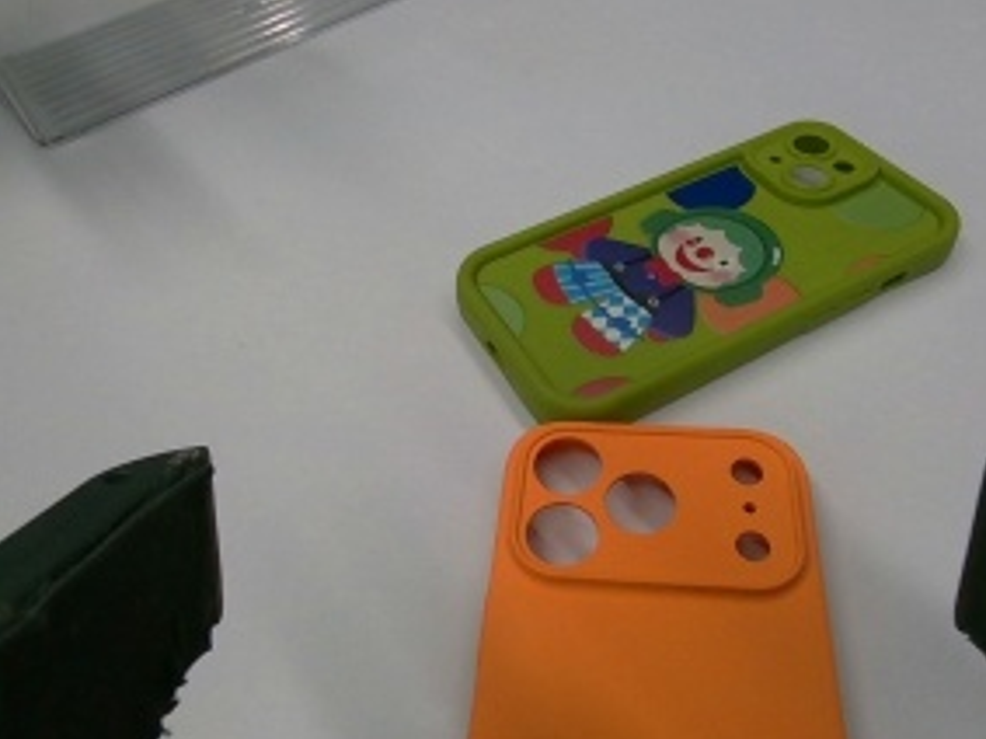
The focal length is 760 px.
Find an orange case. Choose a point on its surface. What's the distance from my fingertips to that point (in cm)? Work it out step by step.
Where the fingertips would meet: pixel (572, 473), depth ≈ 11.2 cm
Orange case: pixel (656, 723), depth ≈ 15.2 cm
Forward = object depth - fingertip depth = 15.2 - 11.2 = 4.0 cm
Right of the fingertips ≈ 2.0 cm
Down from the fingertips ≈ 5.3 cm
Straight-line distance = √(forward² + right² + down²) = √(4.0² + 2.0² + 5.3²) = 6.9 cm
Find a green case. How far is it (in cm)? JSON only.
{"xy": [628, 301], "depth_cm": 22.4}
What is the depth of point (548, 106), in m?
0.31
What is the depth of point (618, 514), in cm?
18.6
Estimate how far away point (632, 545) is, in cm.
17.5
